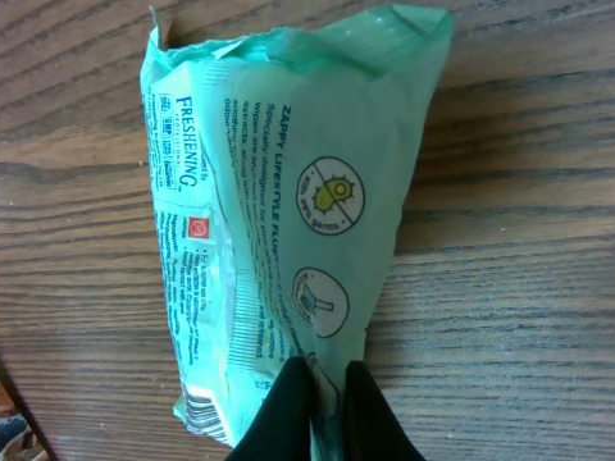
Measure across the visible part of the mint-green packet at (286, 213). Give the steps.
Actual span ≈ 5.9 cm
Endpoints: (150, 177), (394, 243)
Apparent span = sqrt((394 - 150)^2 + (243 - 177)^2) = 253 px
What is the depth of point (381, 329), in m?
0.127
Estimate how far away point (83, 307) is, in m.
0.153
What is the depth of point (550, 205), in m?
0.104
